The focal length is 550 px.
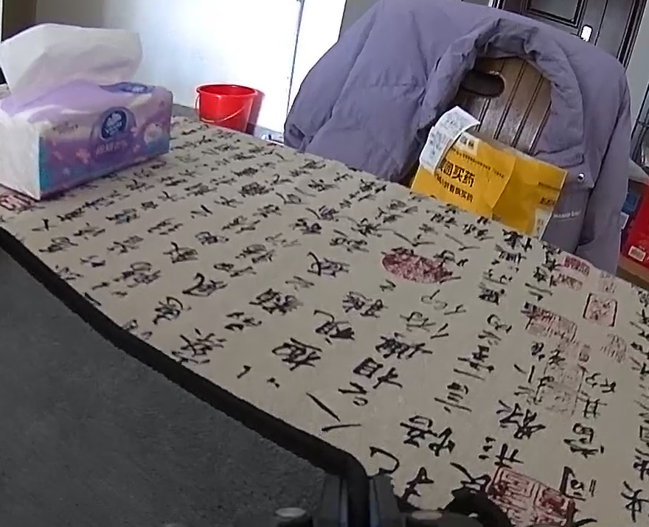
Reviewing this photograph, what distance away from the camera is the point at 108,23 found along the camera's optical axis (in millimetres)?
3325

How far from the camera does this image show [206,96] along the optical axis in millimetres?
2821

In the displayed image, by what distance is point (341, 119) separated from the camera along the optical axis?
2.917 feet

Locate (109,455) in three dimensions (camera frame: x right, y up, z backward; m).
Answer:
(-0.079, -0.066, -0.179)

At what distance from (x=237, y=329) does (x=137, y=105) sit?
0.788 feet

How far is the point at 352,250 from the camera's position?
0.36m

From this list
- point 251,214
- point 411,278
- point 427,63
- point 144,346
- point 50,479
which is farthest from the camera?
point 427,63

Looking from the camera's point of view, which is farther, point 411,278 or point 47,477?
point 411,278

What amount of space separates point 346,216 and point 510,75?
54.4 centimetres

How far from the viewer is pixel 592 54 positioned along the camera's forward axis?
0.71 m

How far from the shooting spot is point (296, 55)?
2753 millimetres

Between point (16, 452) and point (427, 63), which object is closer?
point (16, 452)

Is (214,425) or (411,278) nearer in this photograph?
(214,425)

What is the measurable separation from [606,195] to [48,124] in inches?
27.93

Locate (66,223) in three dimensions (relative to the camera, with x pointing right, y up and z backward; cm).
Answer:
(-17.3, 3.2, -34.0)

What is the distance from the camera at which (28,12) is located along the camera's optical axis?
3.59m

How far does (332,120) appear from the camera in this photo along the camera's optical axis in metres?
0.90

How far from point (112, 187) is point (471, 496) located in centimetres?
34.5

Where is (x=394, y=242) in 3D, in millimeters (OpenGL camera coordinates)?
(48, 15, -380)

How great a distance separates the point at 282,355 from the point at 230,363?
25 mm

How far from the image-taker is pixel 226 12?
9.343 feet

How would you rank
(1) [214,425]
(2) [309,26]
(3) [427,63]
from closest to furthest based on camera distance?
1. (1) [214,425]
2. (3) [427,63]
3. (2) [309,26]

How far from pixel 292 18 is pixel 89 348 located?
278.8cm
